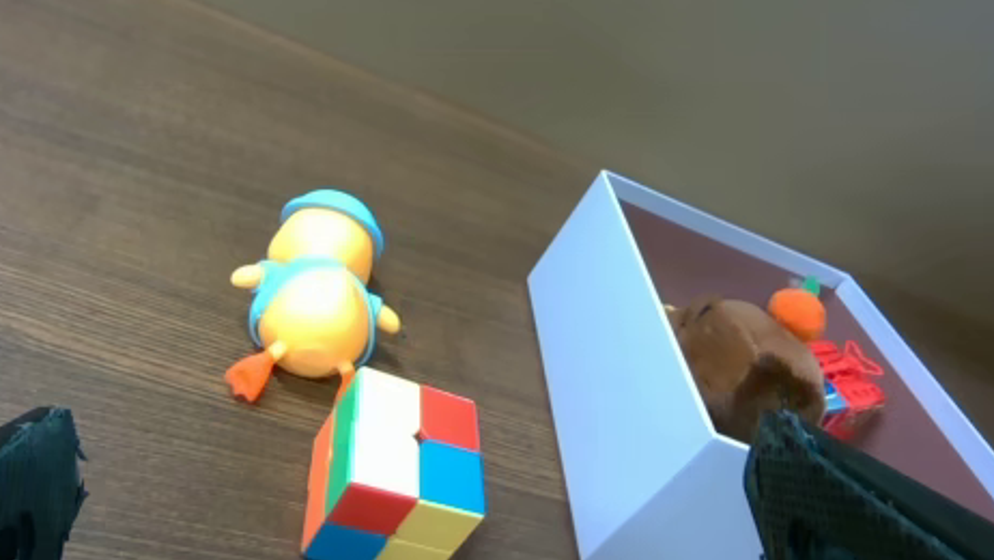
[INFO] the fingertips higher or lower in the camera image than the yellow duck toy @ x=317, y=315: lower
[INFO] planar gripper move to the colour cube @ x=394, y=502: left by 7 millimeters / down by 118 millimeters
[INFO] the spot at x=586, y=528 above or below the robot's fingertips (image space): below
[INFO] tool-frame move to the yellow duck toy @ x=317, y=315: left by 41 millimeters / down by 101 millimeters / forward by 169 millimeters
